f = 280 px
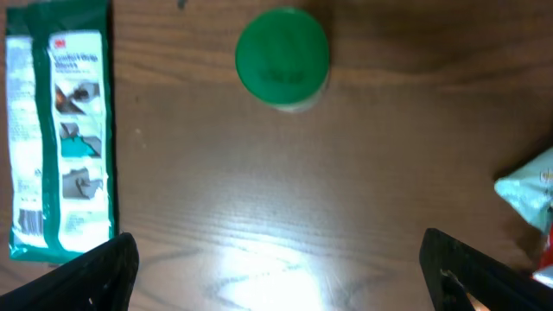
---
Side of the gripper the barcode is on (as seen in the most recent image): left
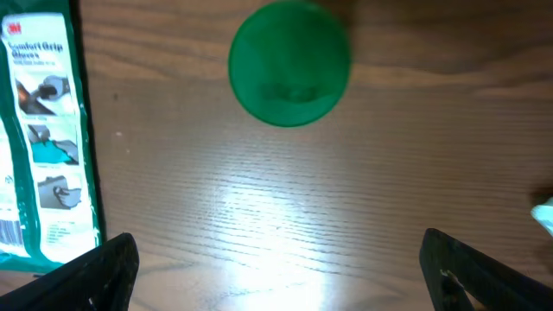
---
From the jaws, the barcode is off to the left as seen in the photo.
